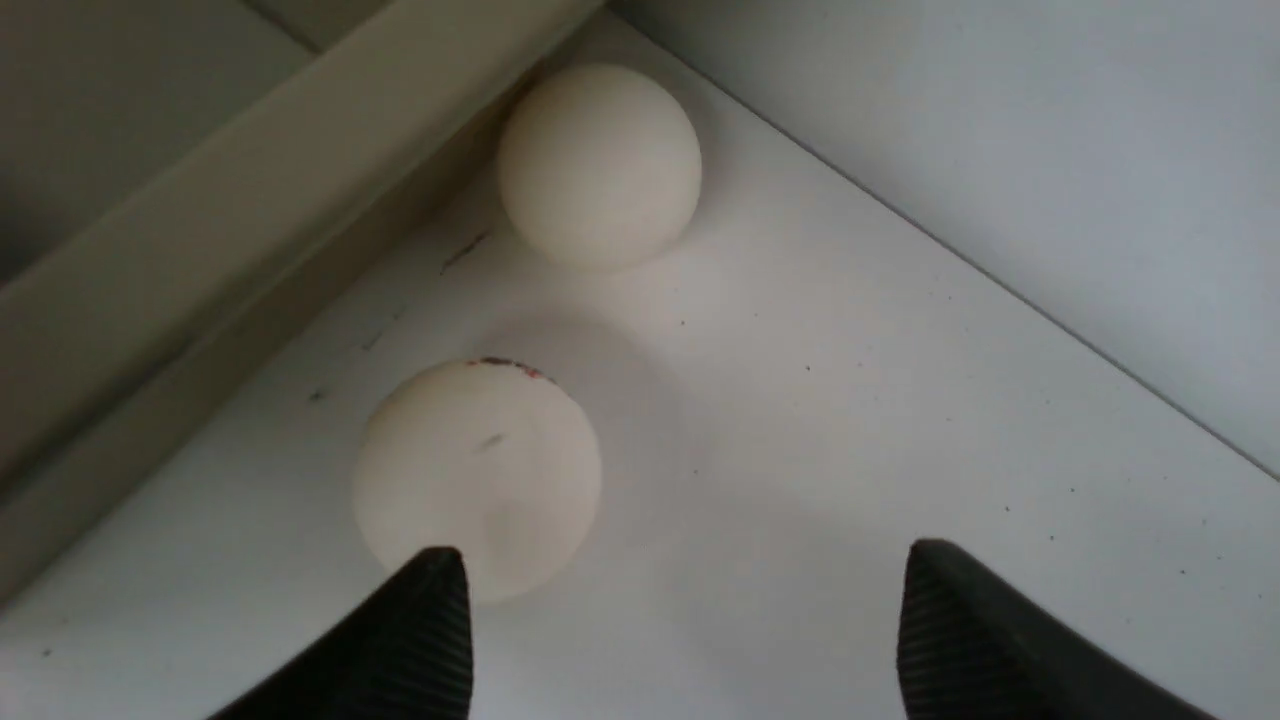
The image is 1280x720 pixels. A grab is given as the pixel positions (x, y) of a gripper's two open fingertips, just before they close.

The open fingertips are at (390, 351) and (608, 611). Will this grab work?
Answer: Yes

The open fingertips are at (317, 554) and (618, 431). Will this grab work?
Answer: Yes

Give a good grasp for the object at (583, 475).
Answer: [[289, 487], [653, 491]]

